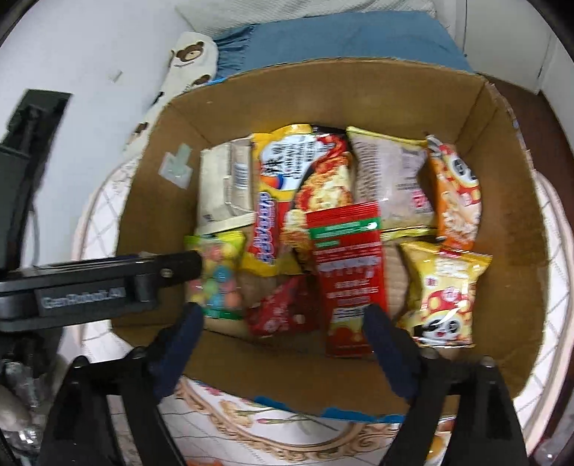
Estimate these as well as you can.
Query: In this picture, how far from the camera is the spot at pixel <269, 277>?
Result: 0.218 meters
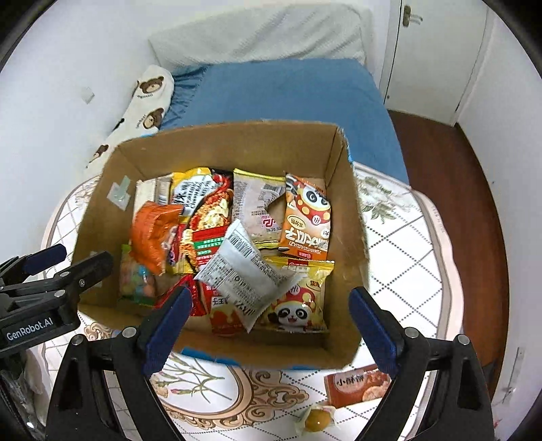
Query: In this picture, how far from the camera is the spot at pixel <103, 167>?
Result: 0.228 meters
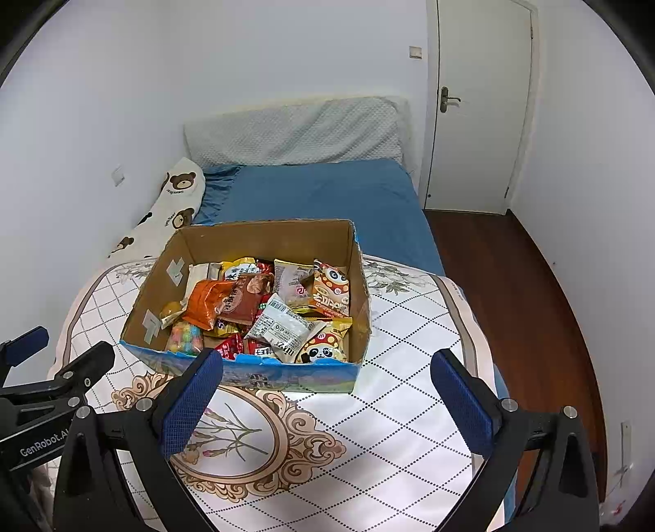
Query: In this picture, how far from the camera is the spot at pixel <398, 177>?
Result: 1.338 meters
